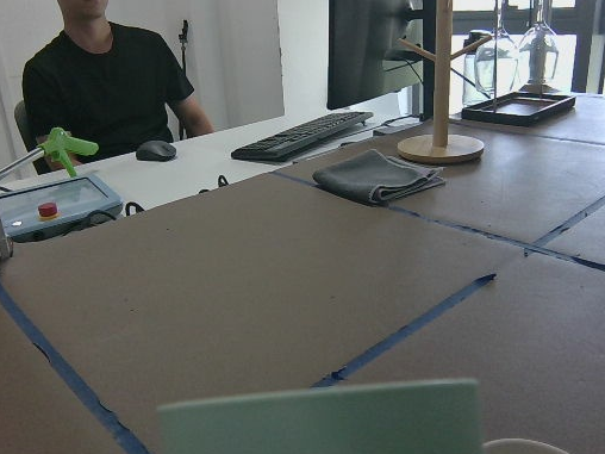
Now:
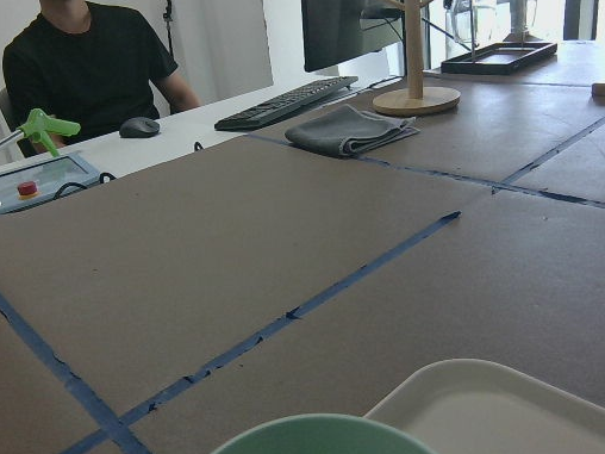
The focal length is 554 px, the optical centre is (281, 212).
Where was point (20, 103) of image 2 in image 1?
[38, 118]
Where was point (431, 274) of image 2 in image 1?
[473, 340]
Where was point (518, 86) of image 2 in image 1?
[539, 139]
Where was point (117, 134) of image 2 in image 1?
[133, 155]
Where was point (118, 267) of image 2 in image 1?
[155, 309]
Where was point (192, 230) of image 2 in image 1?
[227, 273]
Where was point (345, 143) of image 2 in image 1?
[375, 191]
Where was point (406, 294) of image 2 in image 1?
[450, 361]
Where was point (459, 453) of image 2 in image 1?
out of view
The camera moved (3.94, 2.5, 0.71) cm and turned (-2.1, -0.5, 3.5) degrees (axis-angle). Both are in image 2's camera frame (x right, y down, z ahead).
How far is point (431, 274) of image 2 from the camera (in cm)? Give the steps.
In image 1: (473, 340)
Lens distortion: small
Corrected for the turn = (473, 340) rotated by (2.1, 0.5, -3.5) degrees = (484, 307)
Shift in x = 484 - 431 = 53 px
Pixels from centre = 484 - 281 = 203 px
Depth = (focal length * move right - pixels from centre * move ahead) / shift = (554 * 3.94 - 203 * 0.71) / 53 = (2182.76 - 144.13) / 53 = 2038.63 / 53 = 38.5 cm
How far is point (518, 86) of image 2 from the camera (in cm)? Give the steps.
In image 1: (539, 139)
Lens distortion: small
Corrected for the turn = (539, 139) rotated by (2.1, 0.5, -3.5) degrees = (541, 102)
Shift in x = 541 - 518 = 23 px
Pixels from centre = 541 - 281 = 260 px
Depth = (focal length * move right - pixels from centre * move ahead) / shift = (554 * 3.94 - 260 * 0.71) / 23 = (2182.76 - 184.6) / 23 = 1998.16 / 23 = 86.9 cm
